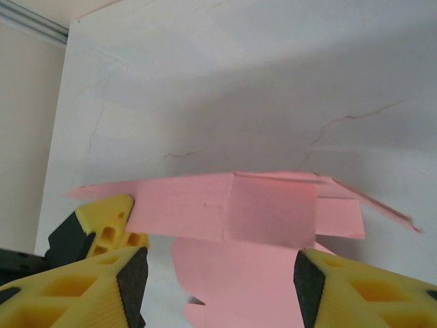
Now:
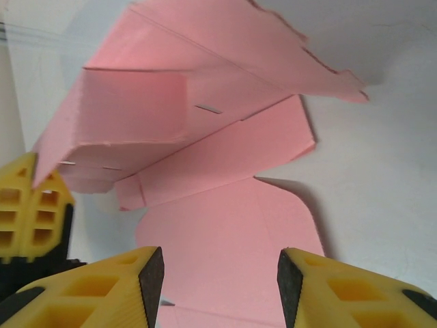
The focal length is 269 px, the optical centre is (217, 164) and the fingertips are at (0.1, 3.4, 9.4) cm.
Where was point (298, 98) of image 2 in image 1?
[358, 202]
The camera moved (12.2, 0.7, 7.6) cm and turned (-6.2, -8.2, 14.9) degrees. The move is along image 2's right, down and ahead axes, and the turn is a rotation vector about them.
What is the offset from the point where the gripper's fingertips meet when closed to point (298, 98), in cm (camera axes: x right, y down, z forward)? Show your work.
Match in image 1: (358, 202)
Lens distortion: small
Corrected for the turn = (358, 202) rotated by (6.2, 8.2, -14.9) degrees = (413, 129)
Parallax in x = 413 - 298 = 115 px
Pixels from centre = 413 - 217 = 196 px
Depth = (focal length · move right - pixels from centre · move ahead) / parallax = (269 · 12.2 - 196 · 7.6) / 115 = (3281.8 - 1489.6) / 115 = 1792.2 / 115 = 15.6 cm
Right of the camera = (x - centre x) · depth / focal length = (298 - 217) · 15.6 / 269 = 4.7 cm
Down from the camera = (y - centre y) · depth / focal length = (98 - 164) · 15.6 / 269 = -3.8 cm
From the fingertips = (right, down, depth) - fingertips = (4.7, -3.8, 15.6) - (0.1, 3.4, 9.4) = (4.6, -7.2, 6.2) cm
Would the fingertips close on that exact spot? no
